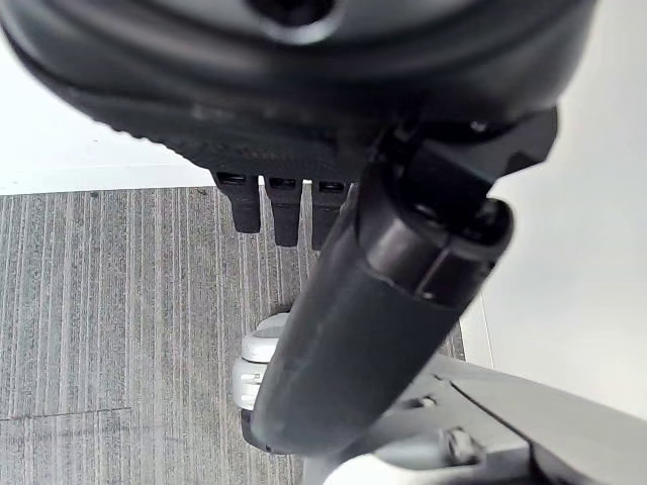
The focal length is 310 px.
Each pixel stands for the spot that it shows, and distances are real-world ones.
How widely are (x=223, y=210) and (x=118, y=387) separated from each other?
0.371 m

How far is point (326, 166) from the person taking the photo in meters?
0.069

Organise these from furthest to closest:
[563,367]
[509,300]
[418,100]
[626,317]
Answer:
[509,300] → [563,367] → [626,317] → [418,100]

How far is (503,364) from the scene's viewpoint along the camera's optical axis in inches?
20.33

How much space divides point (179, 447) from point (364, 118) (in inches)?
25.42

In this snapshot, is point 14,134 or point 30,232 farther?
point 30,232

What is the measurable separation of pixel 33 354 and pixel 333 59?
0.765m

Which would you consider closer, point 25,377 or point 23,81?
point 23,81

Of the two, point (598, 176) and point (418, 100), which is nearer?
point (418, 100)

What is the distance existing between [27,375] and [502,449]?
0.766 meters

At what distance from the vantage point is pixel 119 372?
0.547 m

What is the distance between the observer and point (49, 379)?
1.751 feet

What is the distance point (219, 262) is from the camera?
1.970 ft

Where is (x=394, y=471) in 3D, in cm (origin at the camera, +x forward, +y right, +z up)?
(6.3, 1.2, -4.4)

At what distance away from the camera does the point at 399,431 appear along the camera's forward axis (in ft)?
0.249

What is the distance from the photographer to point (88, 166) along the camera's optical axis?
525 mm

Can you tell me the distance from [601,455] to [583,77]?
15.28 inches

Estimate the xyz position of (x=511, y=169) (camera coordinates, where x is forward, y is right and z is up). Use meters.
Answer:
(0.054, 0.031, 0.015)

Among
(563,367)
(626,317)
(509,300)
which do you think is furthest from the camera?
(509,300)

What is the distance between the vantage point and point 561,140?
347 millimetres

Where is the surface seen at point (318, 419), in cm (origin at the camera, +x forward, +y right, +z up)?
(7.2, -0.4, -3.9)

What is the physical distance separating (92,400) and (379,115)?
708 mm

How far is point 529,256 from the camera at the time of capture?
0.424 m
